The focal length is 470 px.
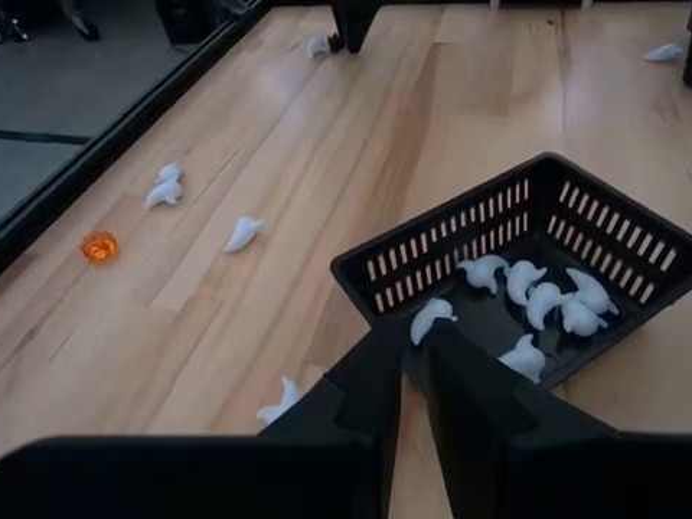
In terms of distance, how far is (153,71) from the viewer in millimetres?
2674

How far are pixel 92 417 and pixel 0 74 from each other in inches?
138.89

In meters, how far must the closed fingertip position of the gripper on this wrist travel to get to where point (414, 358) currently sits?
0.143

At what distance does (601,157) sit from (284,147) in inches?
10.17

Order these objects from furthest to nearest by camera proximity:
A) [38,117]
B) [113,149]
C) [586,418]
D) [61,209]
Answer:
[38,117] > [113,149] > [61,209] > [586,418]

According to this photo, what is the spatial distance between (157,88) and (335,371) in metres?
0.503

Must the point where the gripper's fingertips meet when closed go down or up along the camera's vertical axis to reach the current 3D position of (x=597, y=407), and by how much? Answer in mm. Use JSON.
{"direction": "down", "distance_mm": 51}

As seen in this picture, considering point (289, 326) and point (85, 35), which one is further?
point (85, 35)

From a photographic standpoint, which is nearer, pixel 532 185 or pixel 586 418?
pixel 586 418

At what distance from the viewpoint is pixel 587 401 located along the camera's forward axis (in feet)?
0.720

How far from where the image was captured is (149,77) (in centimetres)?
263.4

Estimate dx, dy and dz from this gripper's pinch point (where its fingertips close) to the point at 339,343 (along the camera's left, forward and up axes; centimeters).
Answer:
(2.0, 15.7, -2.8)

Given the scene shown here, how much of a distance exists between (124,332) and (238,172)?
0.163 meters

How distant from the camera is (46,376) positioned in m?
0.280

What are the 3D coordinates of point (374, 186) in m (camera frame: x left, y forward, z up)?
(-0.022, 0.357, 0.056)

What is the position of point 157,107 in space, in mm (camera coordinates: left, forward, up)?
(190, 486, 154)

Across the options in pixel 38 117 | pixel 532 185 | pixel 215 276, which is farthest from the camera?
pixel 38 117

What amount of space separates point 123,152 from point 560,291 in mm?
395

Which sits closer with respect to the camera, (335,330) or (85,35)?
(335,330)

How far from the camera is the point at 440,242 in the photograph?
26.2cm

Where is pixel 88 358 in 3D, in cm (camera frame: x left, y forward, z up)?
(15.3, 28.5, -5.9)

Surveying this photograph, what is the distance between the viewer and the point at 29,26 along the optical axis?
10.902ft

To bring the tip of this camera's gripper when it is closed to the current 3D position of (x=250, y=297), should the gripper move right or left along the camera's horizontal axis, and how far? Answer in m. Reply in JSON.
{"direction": "left", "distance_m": 0.077}

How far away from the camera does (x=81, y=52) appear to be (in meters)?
3.021

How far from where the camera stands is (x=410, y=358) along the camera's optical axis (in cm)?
24.6

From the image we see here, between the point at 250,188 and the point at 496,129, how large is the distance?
210mm

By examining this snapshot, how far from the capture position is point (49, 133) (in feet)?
7.656
